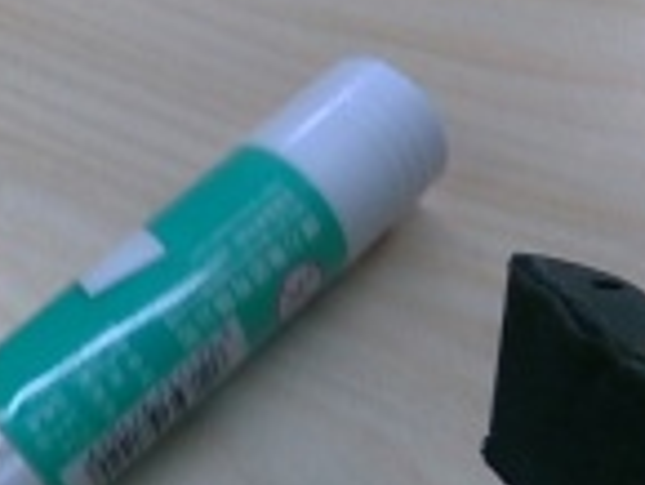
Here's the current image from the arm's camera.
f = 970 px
For my depth test, please say which of the spot at pixel [304, 77] and the spot at pixel [322, 291] is the farther object.
(1) the spot at pixel [304, 77] (2) the spot at pixel [322, 291]
(1) the spot at pixel [304, 77]

how far away is the spot at pixel [60, 242] from the camera in this shot
(1) 9.6cm (2) 16.4cm
(2) 16.4cm

Need to know if the spot at pixel [576, 211] is further from the camera than the spot at pixel [86, 318].
(1) No (2) Yes
(2) Yes

For my depth test, please say which of the spot at pixel [495, 331] and the spot at pixel [189, 246] is the farther object.
(1) the spot at pixel [495, 331] (2) the spot at pixel [189, 246]
(1) the spot at pixel [495, 331]

Please give distance of the spot at pixel [322, 291] from the spot at pixel [60, 242].
(1) 10.0cm (2) 4.6cm
(2) 4.6cm

